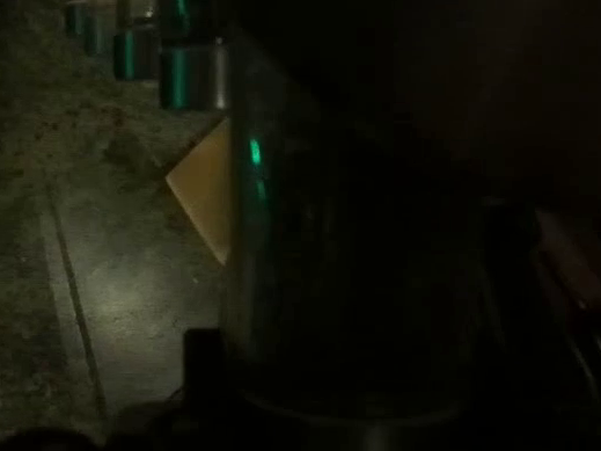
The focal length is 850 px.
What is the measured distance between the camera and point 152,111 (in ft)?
1.45

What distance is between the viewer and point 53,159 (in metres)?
0.43

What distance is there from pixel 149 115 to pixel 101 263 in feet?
0.28

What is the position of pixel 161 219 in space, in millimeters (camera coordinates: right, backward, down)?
(-77, -464, -3)

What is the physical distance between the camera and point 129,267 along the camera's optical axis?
46.8cm

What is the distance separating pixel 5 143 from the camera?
16.54 inches

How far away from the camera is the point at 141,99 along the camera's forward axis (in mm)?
437

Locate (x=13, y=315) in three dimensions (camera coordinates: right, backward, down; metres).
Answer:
(-0.160, -0.455, 0.050)

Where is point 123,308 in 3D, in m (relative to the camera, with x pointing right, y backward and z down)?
(-0.101, -0.476, 0.047)

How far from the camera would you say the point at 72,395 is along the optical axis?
0.49m

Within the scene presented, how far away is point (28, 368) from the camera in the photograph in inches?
18.46

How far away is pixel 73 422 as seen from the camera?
0.49 m

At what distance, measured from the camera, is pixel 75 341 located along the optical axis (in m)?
0.47

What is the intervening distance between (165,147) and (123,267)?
0.07 metres
